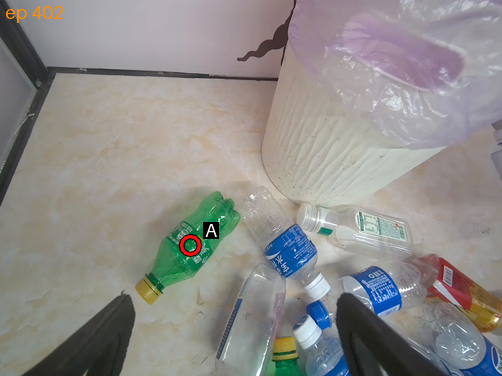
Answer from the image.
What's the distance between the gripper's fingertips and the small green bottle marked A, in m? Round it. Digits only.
0.19
